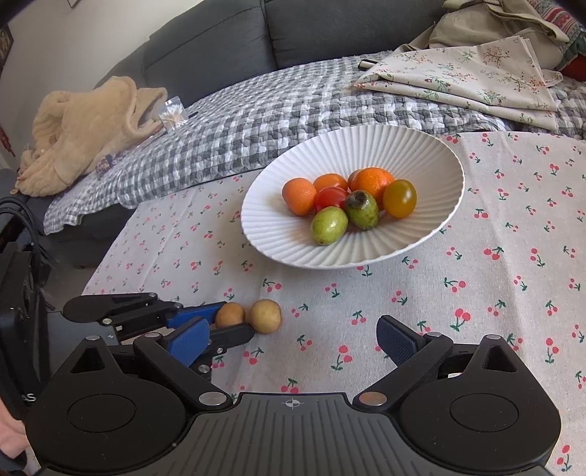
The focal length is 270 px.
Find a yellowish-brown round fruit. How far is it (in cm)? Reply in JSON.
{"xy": [265, 318], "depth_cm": 20.7}
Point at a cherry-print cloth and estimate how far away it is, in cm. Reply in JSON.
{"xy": [505, 270], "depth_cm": 16.8}
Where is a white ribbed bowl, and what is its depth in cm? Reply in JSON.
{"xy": [412, 154], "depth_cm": 25.9}
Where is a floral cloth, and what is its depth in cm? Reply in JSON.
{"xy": [497, 78], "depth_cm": 27.2}
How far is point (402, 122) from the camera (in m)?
0.304
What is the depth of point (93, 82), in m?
1.105
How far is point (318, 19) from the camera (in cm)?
57.9
